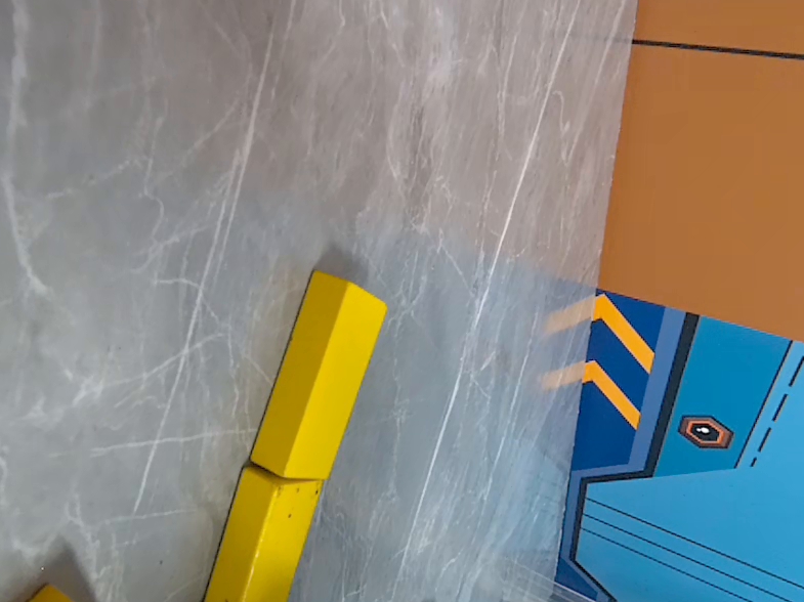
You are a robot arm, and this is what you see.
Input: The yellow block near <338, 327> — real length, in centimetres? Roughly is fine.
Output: Approximately 6 centimetres
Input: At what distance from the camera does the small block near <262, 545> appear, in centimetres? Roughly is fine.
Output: Approximately 22 centimetres
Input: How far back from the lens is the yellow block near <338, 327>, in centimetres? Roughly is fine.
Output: Approximately 21 centimetres
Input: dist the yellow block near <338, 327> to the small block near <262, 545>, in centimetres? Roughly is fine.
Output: Approximately 7 centimetres
